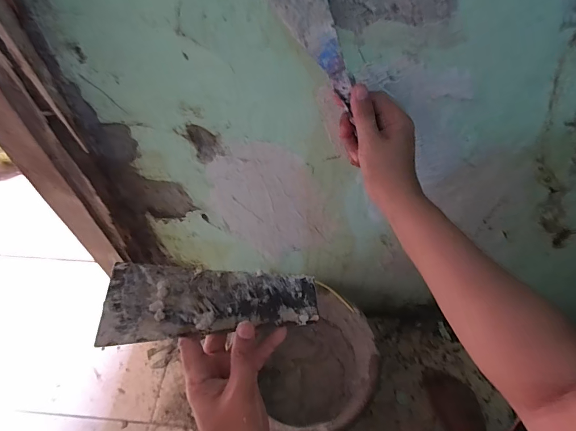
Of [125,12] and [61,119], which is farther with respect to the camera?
[61,119]

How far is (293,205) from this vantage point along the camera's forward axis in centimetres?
59.1

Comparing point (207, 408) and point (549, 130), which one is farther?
point (549, 130)

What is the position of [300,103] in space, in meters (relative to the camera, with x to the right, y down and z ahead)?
(0.016, -0.140, 0.441)

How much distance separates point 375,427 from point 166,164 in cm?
69.6

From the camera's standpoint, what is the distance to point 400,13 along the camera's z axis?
0.347m

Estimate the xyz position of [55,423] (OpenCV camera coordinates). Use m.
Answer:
(-0.523, 0.470, 0.799)

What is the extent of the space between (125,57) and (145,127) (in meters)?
0.096

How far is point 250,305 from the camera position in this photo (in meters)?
0.364

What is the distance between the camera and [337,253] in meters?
0.706

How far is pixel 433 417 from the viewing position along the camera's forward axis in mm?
768

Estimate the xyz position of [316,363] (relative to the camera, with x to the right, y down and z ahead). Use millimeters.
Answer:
(64, 336, 804)

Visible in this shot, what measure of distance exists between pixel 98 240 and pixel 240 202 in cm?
26.0

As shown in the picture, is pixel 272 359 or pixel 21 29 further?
pixel 272 359

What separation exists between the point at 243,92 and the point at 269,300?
0.250 meters

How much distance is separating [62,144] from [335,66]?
35.7 centimetres

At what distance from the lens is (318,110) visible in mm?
446

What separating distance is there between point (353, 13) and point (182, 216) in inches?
17.09

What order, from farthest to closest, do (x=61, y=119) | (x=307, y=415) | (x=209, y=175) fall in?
(x=307, y=415)
(x=209, y=175)
(x=61, y=119)

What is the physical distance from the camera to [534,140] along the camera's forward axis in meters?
0.447

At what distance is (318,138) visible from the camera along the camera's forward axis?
18.92 inches

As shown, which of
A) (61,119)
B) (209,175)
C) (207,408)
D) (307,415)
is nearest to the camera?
(207,408)

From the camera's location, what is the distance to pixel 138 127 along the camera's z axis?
1.601 feet
